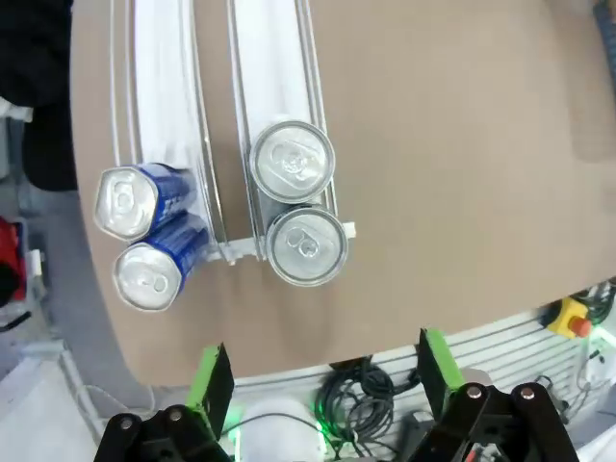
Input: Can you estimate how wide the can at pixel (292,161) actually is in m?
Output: 0.055 metres
